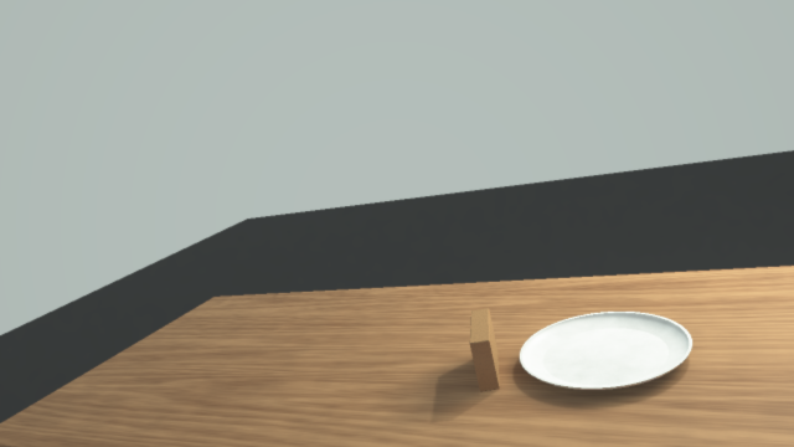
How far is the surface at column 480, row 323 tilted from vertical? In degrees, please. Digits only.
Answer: 90
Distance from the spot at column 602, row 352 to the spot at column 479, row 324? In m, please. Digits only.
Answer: 0.148
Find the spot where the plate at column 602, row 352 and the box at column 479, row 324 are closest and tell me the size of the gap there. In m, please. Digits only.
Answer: 0.028
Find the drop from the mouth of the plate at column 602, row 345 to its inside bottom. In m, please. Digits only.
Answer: 0.012
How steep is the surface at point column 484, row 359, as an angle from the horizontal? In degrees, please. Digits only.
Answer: 90
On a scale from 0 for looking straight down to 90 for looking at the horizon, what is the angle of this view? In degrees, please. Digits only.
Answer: 77
